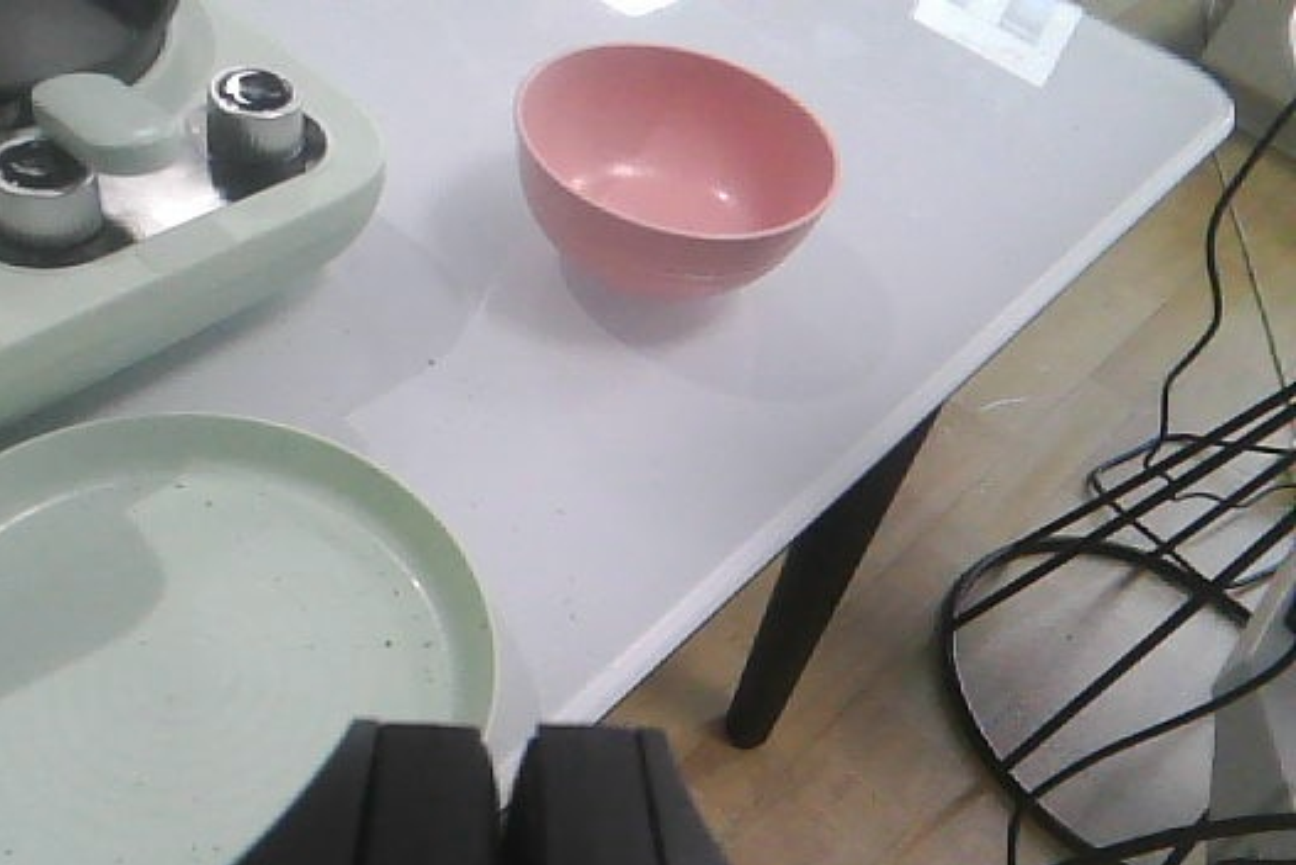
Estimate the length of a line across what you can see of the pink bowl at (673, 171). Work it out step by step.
Physical span ≈ 13.3 cm
Edge pixels: (521, 170), (836, 170)
Span in the image = 836 − 521 = 315 px
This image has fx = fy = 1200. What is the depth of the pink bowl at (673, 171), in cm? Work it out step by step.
Distance = focal length × physical span / span in the image = 1200 × 13.3 / 315 = 50.7 cm
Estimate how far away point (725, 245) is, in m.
0.457
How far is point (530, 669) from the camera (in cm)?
39.0
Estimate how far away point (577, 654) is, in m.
0.396
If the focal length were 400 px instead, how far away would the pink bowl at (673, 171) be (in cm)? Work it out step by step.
Distance = focal length × physical span / span in the image = 400 × 13.3 / 315 = 16.9 cm
